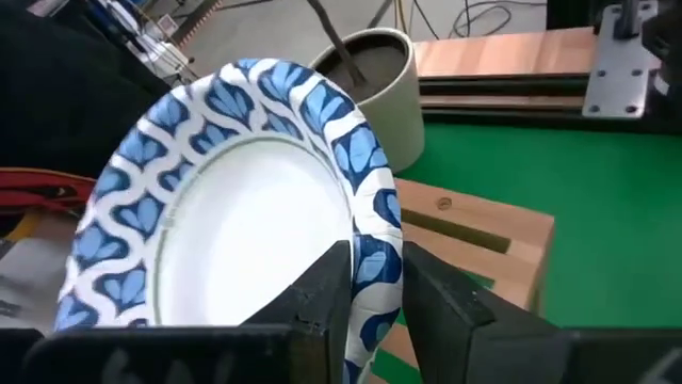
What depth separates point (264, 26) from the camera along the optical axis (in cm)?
296.5

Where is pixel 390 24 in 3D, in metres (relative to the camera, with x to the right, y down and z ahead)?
(0.295, -1.085, 2.177)

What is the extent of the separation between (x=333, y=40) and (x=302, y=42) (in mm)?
2408

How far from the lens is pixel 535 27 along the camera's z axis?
5.218ft

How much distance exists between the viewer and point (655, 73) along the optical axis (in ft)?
1.127

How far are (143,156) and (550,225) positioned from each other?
0.219 meters

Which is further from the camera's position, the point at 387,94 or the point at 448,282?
the point at 387,94

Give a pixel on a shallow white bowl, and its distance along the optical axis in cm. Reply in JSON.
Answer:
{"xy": [229, 203], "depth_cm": 18.8}

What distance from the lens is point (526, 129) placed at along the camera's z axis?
0.399m

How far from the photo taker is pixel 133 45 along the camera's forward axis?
2946 mm

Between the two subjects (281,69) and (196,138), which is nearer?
(281,69)

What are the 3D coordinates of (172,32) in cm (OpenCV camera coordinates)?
(-177.8, -168.5, 354.1)

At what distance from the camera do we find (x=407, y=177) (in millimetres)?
433

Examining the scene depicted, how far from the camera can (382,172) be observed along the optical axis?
0.109 meters

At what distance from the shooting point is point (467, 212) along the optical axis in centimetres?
19.2

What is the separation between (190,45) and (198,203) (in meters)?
3.866

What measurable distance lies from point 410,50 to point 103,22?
10.530ft

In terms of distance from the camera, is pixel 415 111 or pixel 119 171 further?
pixel 415 111
